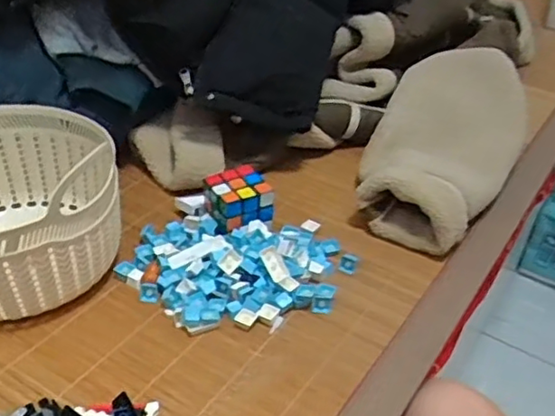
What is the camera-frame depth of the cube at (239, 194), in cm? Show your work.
Opposite edges: (206, 207), (273, 190)
Real span across the line of sight ≈ 7.9 cm
Apparent span = √((273 − 206)² + (207 − 190)²) = 69 px
Focal length ≈ 620 px
Depth = focal length × real span ÷ apparent span = 620 × 7.9 ÷ 69 = 71.0 cm
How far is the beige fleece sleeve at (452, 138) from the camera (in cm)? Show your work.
Opposite edges: (494, 49), (397, 244)
Real span across the line of sight ≈ 28.7 cm
Apparent span = √((494 − 397)² + (244 − 49)²) = 218 px
Depth = focal length × real span ÷ apparent span = 620 × 28.7 ÷ 218 = 81.6 cm
